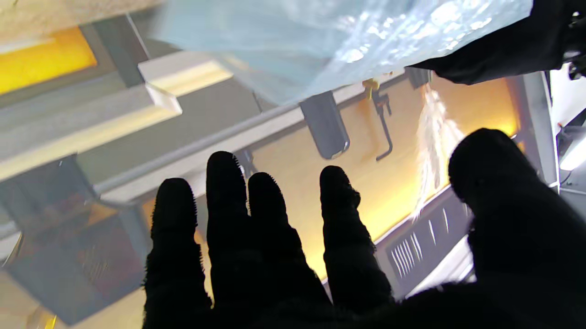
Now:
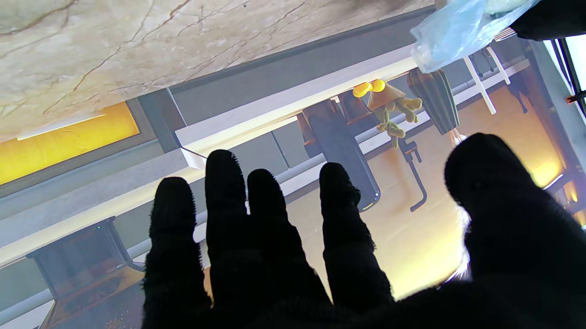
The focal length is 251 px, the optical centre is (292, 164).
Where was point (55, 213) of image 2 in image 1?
[9, 147]
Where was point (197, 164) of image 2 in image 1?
[163, 102]
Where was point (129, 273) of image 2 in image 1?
[97, 209]
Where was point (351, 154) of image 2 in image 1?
[324, 102]
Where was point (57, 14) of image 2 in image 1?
out of view
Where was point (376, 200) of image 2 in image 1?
[345, 149]
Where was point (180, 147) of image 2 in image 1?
[144, 82]
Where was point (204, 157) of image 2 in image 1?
[172, 96]
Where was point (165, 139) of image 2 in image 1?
[127, 73]
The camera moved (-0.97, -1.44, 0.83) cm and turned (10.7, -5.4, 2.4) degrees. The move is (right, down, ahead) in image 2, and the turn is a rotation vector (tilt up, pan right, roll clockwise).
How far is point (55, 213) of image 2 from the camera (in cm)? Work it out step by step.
Match in image 1: (9, 147)
Lens distortion: too large to triangulate
Depth by eye ≈ 38.9 cm
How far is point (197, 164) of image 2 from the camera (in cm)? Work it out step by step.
Match in image 1: (163, 102)
Lens distortion: small
With the camera's turn undone = (163, 102) rotated by (-10.7, 5.4, -2.4) degrees = (193, 156)
Parallax in y = 156 − 164 = -8 px, too small to triangulate
Depth by eye ≈ 46.2 cm
